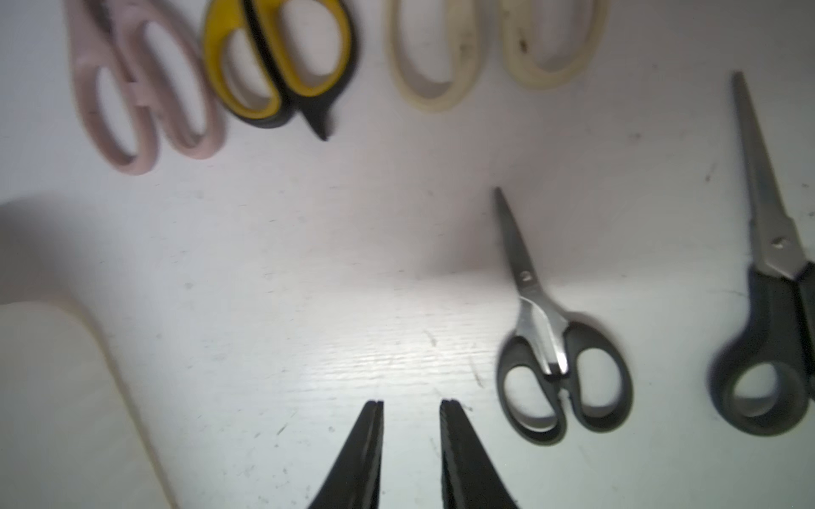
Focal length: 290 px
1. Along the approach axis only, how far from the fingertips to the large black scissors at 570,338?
Along where the gripper points, the separation between its tips and the large black scissors at 570,338 is 36 millimetres.
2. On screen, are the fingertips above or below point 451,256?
The fingertips appear below point 451,256 in the camera image.
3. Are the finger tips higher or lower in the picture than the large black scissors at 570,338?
In the picture, the finger tips appear lower than the large black scissors at 570,338.
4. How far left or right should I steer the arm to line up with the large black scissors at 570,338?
The off-center distance of the large black scissors at 570,338 from the gripper centerline is 73 millimetres to the right.
